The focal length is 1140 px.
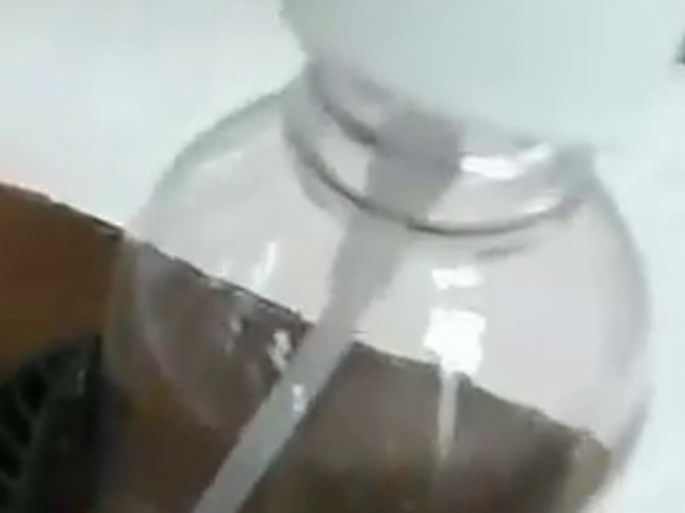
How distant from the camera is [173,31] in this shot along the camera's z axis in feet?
0.935

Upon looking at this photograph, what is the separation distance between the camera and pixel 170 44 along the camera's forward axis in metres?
0.281

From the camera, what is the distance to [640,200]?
0.874 feet

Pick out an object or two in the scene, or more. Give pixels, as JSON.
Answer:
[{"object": "clear plastic bottle", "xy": [377, 367]}]

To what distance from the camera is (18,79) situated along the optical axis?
0.260 meters
